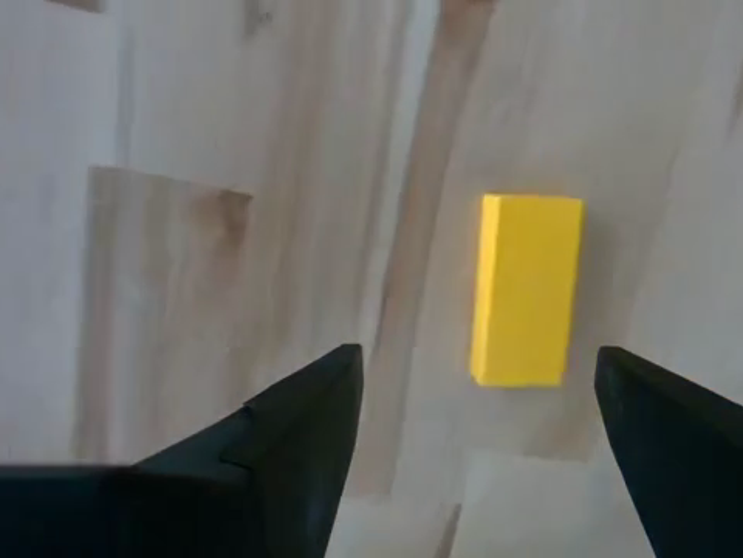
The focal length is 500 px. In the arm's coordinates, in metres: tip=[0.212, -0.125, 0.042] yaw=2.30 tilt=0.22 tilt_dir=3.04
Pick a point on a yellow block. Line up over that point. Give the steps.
Yellow block: at (528, 287)
Going straight down, the gripper lands at: (445, 306)
Gap right in the picture ~ 0.024 m
Gap up in the picture ~ 0.008 m
Picture right, in the arm's axes = (cos(yaw), sin(yaw)) = (cos(2.30), sin(2.30)) = (-0.666, 0.746)
Picture up, in the arm's axes = (-sin(yaw), cos(yaw)) = (-0.746, -0.666)
Move = gap right * picture right + gap up * picture up = 0.024 * (-0.666, 0.746) + 0.008 * (-0.746, -0.666) = (-0.022, 0.013) m
Goal = tip + move = (0.212, -0.125) + (-0.022, 0.013) = (0.190, -0.112) m
Distance to move = sqrt((-0.022)**2 + 0.013**2) = 0.026 m
Lined up before the move (within 0.02 m)? 0.026 >= 0.02, so no
